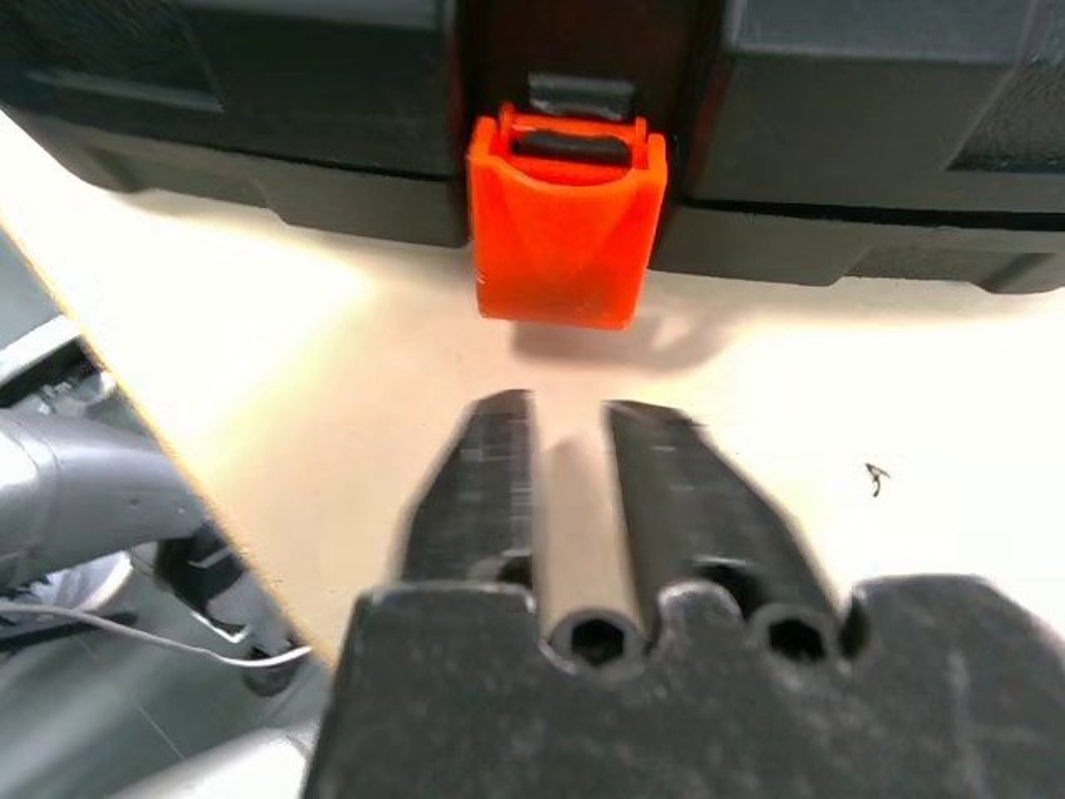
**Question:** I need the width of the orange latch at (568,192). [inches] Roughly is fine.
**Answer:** 1

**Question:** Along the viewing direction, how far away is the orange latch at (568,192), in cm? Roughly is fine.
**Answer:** 9

